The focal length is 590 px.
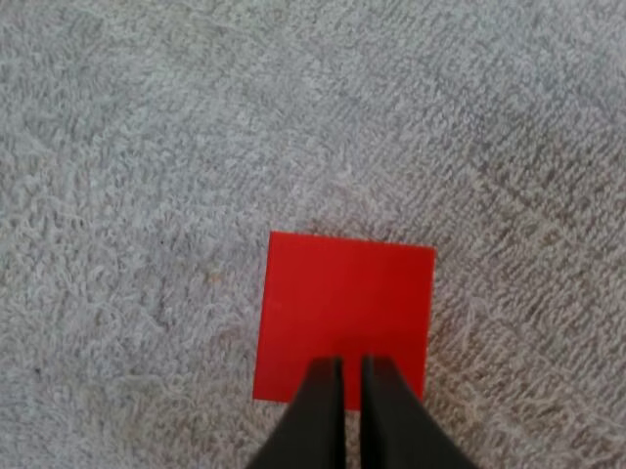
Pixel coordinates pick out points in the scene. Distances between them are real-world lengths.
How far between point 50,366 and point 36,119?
75mm

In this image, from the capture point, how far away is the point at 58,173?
0.594 ft

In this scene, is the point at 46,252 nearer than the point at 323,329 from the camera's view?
No

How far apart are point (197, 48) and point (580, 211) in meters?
0.125

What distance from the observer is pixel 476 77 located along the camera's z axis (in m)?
0.179

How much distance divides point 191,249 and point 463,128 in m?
0.089

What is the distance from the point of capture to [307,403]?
89mm

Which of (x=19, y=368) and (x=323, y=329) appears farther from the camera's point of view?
(x=19, y=368)

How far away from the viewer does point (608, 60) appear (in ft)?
0.583

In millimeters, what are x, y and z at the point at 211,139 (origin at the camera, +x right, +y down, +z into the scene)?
(-33, -32, 180)

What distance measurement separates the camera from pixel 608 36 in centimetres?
17.8

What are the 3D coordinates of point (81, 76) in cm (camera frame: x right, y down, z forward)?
(-7.3, -5.1, 18.3)

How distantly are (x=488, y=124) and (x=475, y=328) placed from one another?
0.199ft

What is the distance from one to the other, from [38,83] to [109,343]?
0.082m

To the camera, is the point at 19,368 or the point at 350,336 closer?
the point at 350,336

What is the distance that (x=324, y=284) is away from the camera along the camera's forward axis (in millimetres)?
136

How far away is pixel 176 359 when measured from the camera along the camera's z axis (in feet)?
0.582

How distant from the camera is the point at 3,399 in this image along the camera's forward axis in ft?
0.583

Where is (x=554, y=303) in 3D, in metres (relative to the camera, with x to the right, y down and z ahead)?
(0.068, 0.017, 0.174)

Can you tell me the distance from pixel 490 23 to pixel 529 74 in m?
0.019

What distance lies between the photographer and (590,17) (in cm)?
17.9
